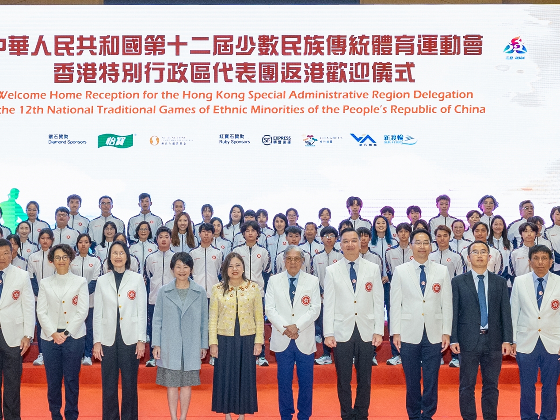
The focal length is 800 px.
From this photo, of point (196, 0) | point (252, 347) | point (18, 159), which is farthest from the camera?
point (196, 0)

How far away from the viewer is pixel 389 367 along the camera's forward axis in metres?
7.72

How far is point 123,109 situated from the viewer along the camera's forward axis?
9764 mm

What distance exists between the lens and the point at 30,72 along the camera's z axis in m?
9.82

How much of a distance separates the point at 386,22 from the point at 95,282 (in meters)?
5.05

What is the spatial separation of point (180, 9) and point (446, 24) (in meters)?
3.24

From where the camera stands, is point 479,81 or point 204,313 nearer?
point 204,313

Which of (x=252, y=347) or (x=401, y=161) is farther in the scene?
(x=401, y=161)

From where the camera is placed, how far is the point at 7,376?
225 inches

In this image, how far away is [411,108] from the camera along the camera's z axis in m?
9.79

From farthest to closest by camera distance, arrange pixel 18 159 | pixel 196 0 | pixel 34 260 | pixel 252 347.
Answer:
pixel 196 0 > pixel 18 159 > pixel 34 260 > pixel 252 347

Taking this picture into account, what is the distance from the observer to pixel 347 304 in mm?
5781

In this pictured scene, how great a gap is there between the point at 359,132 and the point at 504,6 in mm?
2411

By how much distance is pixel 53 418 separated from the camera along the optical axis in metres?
5.74

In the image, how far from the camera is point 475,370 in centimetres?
575

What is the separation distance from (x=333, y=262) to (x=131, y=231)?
283cm

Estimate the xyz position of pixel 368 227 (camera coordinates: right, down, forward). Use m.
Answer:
(0.96, 0.20, 8.62)

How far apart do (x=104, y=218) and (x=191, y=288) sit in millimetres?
3615

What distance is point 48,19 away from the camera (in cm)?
988

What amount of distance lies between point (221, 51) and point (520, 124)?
3.74m

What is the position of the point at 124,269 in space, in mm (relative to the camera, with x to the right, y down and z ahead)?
(-1122, 436, 5757)

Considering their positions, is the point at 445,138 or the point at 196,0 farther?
the point at 196,0

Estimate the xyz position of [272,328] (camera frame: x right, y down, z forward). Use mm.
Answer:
(-51, 862, 5764)
